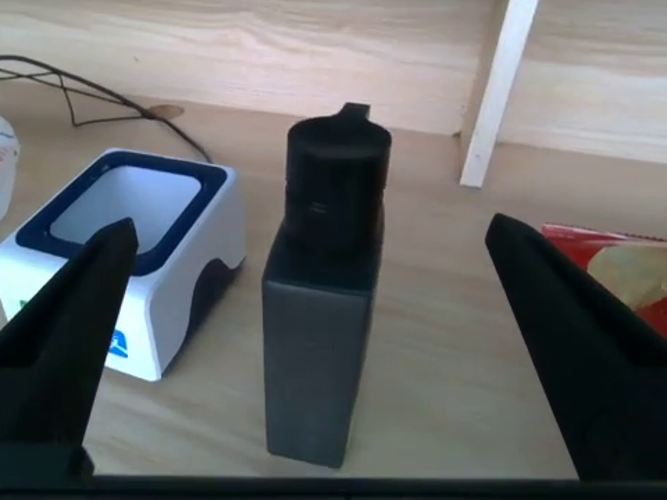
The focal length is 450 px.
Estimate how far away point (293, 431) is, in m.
0.178
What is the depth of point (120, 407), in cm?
21.7
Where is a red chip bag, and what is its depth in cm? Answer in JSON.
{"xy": [657, 277], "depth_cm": 19.4}
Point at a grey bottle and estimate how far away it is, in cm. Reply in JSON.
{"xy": [317, 365], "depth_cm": 14.9}
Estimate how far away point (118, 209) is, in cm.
24.4
